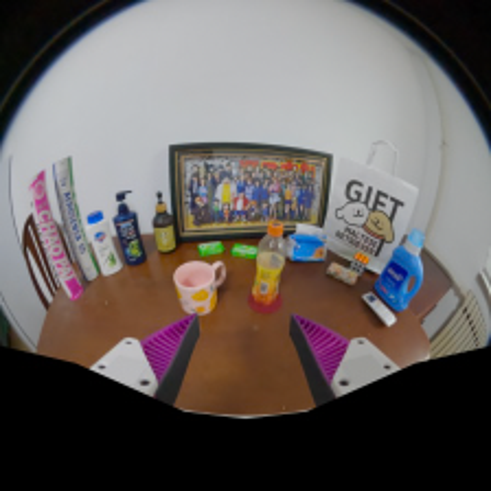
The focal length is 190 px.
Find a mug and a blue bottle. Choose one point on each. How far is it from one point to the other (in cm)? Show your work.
Mug: pixel (196, 297), depth: about 38.7 cm
Blue bottle: pixel (404, 264), depth: about 40.4 cm
Offset in the image plane: about 56.3 cm
Depth offset = 40.4 - 38.7 = 1.7 cm
Total distance = sqrt(offset in the image plane^2 + depth offset^2) = sqrt(56.3^2 + 1.7^2) = 56.3 cm
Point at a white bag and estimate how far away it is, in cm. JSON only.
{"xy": [371, 211], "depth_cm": 53.7}
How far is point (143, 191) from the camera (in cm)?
63.9
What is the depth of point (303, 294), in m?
0.500
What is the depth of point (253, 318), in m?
0.429
